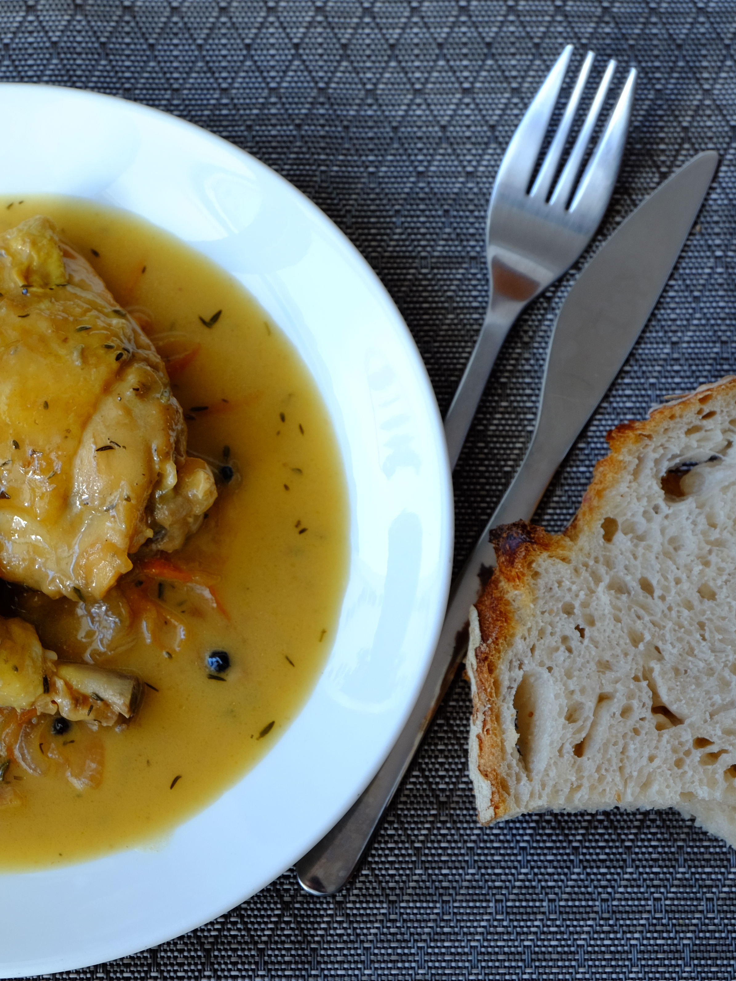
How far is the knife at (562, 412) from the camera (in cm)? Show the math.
Edges: (684, 164), (301, 884)
Physical span across the view ≈ 20.9 cm
Span in pixels = √((684 - 301)² + (884 - 164)²) = 816 px
Focal length ≈ 2420 px
Depth = focal length × physical span / span in pixels = 2420 × 20.9 / 816 = 62.0 cm
